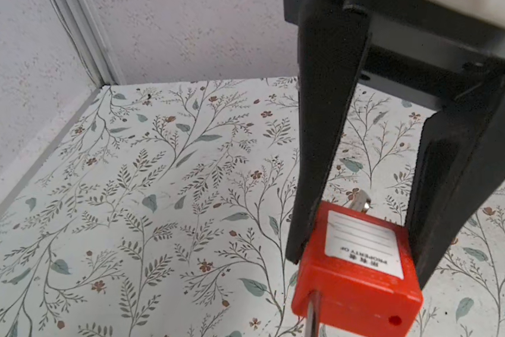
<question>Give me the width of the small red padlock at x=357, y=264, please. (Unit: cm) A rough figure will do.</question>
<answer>Around 4 cm.</answer>
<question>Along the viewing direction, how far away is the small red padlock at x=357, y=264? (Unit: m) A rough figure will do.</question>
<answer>Around 0.13 m.</answer>
